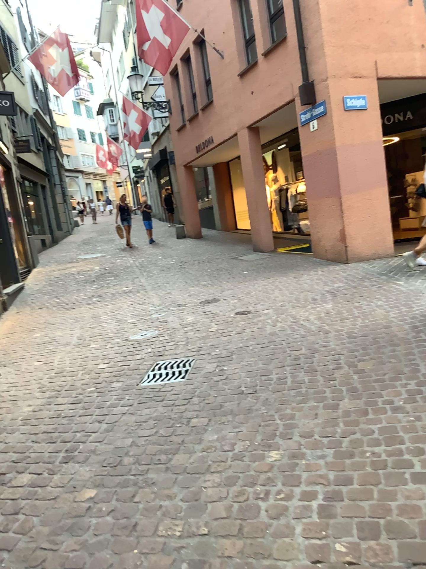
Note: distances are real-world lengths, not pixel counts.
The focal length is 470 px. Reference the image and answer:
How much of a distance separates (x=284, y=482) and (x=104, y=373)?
2.23m

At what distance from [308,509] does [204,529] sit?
43 cm

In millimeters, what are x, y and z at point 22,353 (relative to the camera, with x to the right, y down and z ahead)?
(-1937, 766, 4824)

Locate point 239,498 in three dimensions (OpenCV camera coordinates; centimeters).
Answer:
(12, 96, 208)

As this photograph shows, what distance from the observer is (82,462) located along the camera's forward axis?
8.57ft

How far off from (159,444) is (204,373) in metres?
1.04

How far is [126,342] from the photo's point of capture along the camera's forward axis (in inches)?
189

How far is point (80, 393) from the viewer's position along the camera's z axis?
361 cm

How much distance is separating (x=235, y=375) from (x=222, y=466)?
1.20 meters

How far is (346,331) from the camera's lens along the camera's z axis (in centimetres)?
414

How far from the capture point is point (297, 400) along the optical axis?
9.63 feet

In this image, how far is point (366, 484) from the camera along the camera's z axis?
2.02 meters

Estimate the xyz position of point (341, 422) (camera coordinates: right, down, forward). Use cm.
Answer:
(70, 78, 257)

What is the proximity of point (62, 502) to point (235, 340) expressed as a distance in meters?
2.36

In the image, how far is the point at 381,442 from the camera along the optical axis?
91.0 inches

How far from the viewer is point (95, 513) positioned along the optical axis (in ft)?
7.07

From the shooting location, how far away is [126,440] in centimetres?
278
